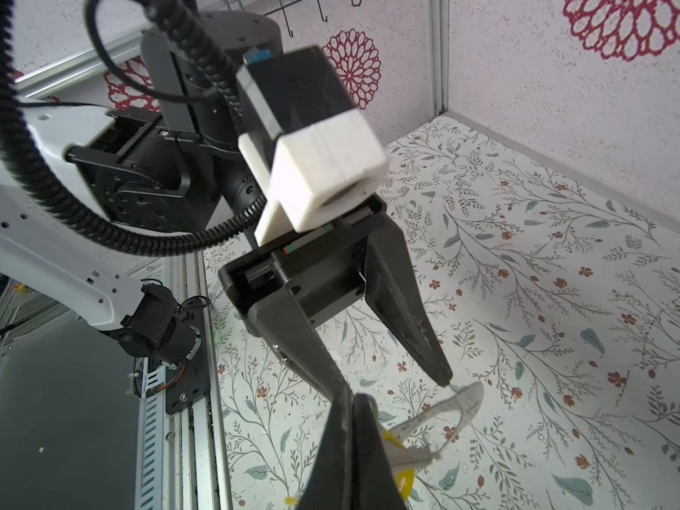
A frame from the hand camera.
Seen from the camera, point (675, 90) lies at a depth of 35.8 centimetres.
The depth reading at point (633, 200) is 45.0 centimetres.
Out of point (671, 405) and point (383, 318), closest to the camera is point (383, 318).
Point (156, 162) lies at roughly 18.9 centimetres from the camera.
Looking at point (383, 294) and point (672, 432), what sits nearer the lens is point (383, 294).
